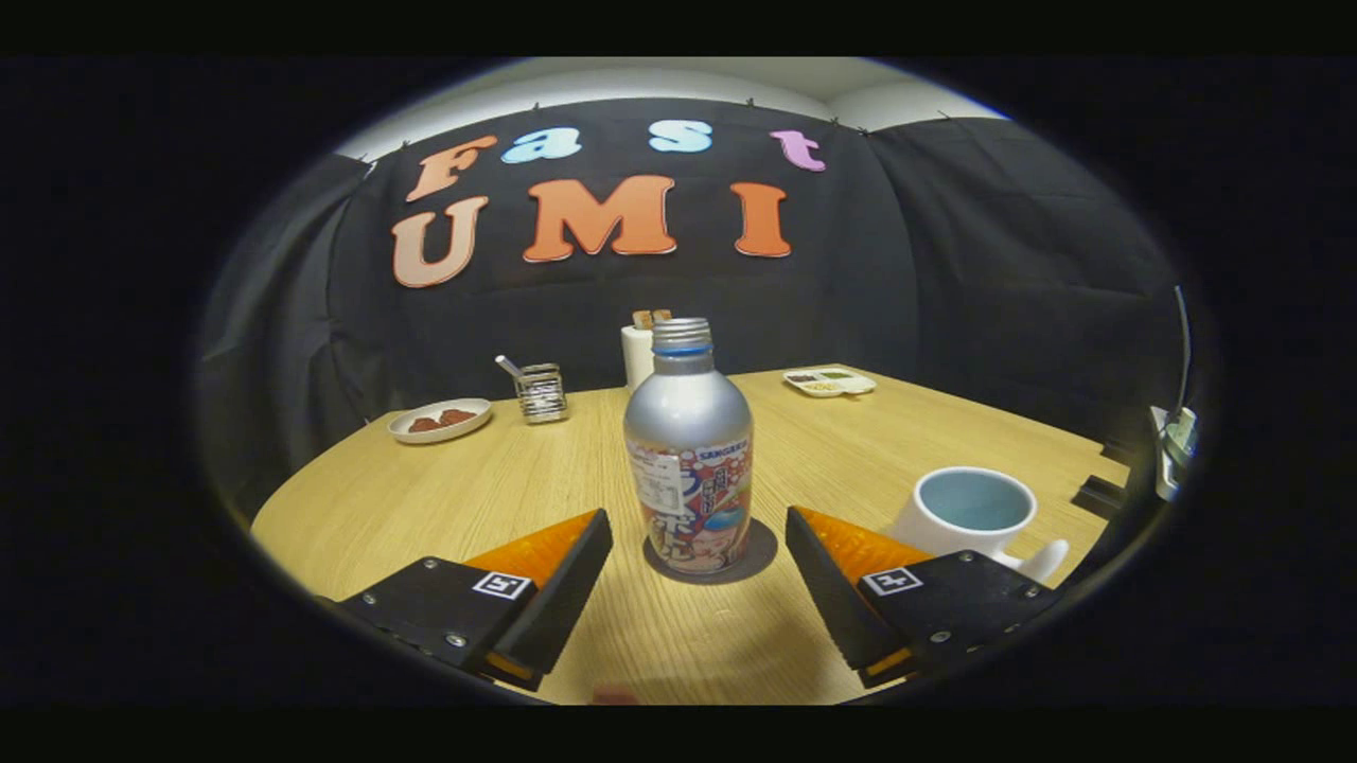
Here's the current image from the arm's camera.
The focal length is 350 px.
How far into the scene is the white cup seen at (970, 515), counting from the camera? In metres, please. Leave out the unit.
0.132

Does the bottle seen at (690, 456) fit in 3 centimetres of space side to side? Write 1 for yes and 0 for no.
0

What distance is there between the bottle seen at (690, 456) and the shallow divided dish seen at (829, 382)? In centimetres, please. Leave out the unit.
48.3

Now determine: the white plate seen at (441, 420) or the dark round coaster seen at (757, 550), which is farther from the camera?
white plate

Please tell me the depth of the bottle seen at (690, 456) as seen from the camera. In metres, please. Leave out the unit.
0.156

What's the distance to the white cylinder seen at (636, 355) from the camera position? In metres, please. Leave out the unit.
0.497

